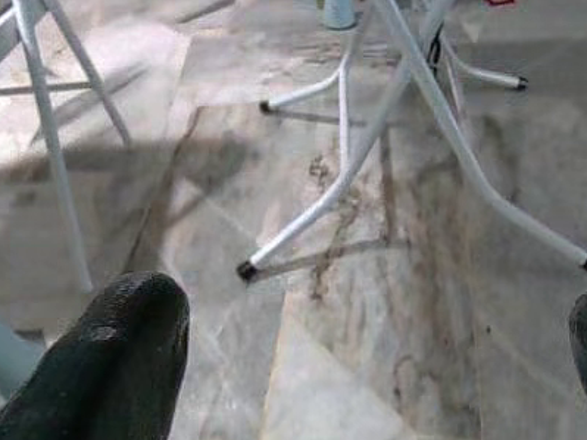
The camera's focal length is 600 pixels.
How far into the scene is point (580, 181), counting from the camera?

Its depth is about 108.9 centimeters.

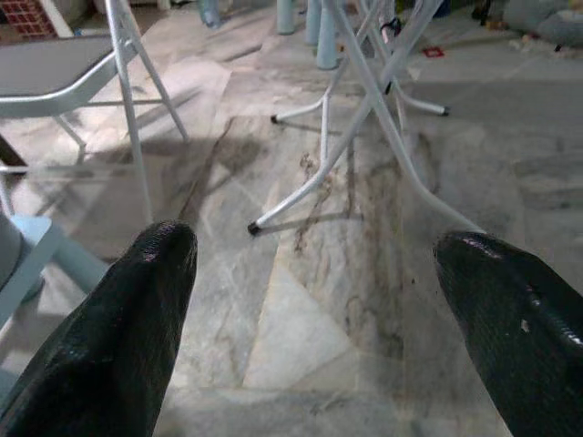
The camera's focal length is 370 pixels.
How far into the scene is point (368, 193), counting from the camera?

Its depth is about 102.3 centimeters.

